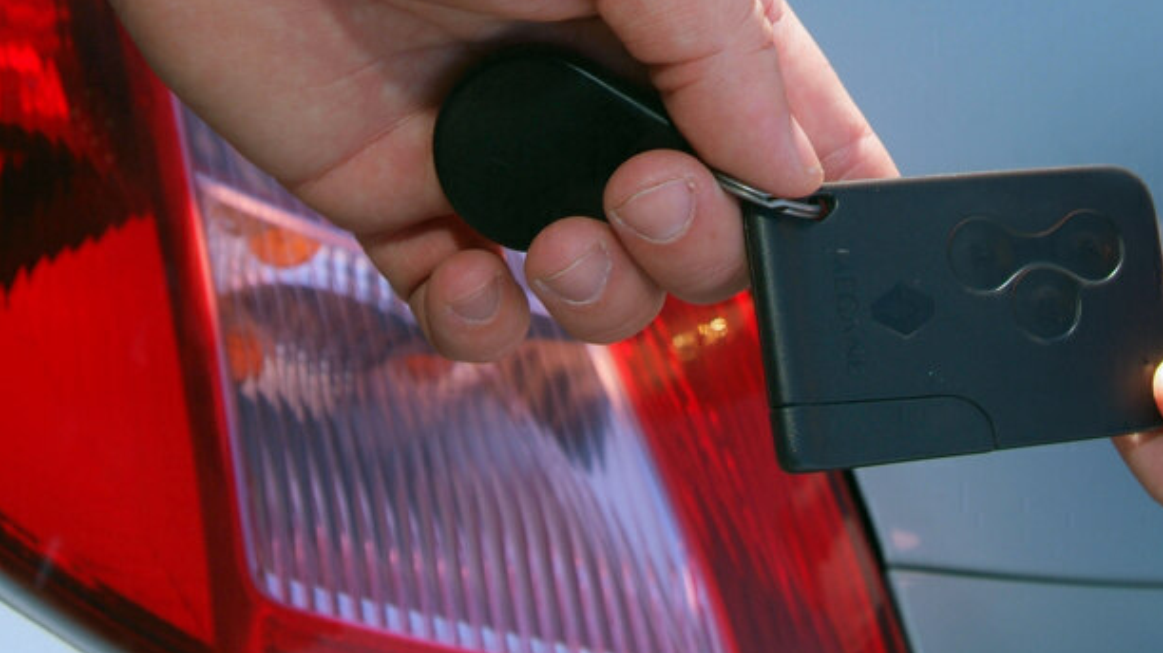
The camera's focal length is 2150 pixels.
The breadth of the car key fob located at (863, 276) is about 6.1 cm.
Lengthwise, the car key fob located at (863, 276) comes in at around 15.2 cm.
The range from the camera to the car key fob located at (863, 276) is 42.6 cm.
